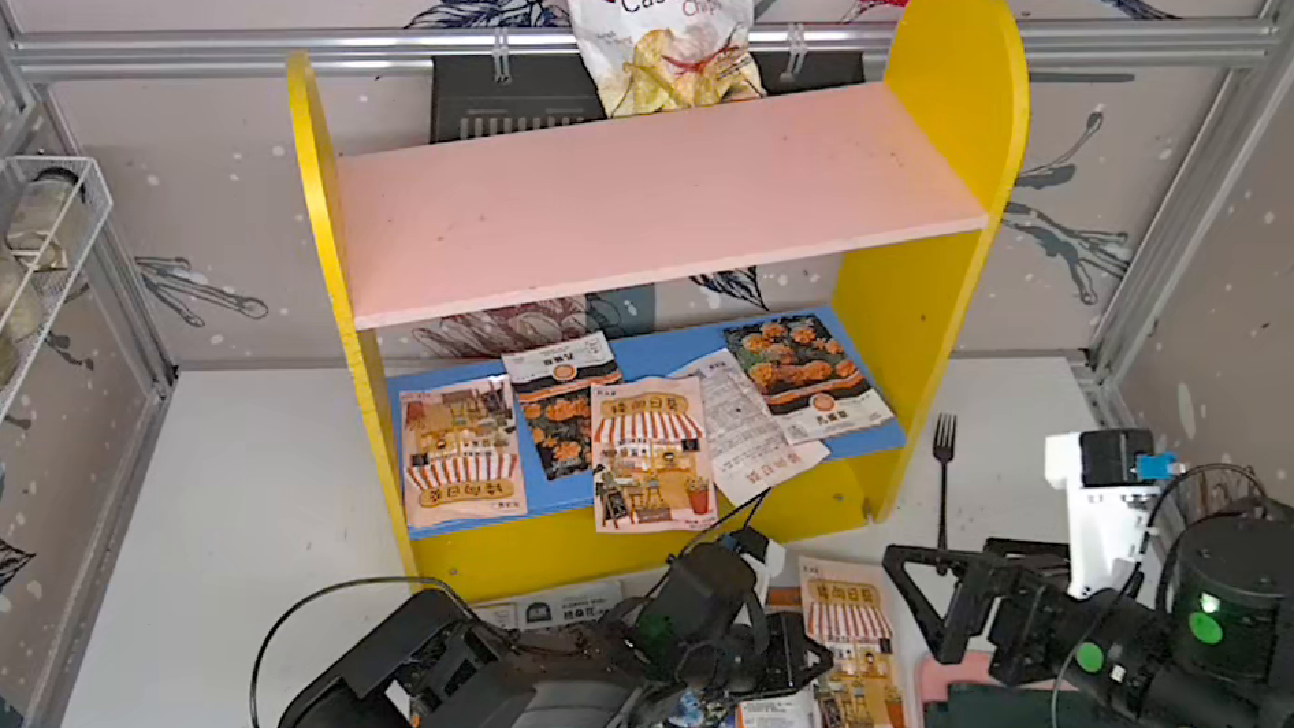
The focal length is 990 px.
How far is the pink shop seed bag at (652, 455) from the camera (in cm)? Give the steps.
Endpoints: (594, 462), (709, 448)
Actual span ≈ 11.2 cm
Span in pixels = √((709 − 594)² + (462 − 448)²) = 116 px
Depth = focal length × actual span ÷ span in pixels = 990 × 11.2 ÷ 116 = 95.6 cm
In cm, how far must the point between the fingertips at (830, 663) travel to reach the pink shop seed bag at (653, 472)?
23.8
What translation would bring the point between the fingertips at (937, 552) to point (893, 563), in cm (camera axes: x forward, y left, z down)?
-3.5, 3.9, 0.3
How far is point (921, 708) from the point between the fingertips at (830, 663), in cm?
10.2
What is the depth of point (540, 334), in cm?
126.1
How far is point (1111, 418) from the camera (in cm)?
122.5
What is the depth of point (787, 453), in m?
0.96
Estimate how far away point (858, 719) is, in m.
0.91
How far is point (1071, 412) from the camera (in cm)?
119.7
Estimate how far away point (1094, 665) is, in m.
0.52
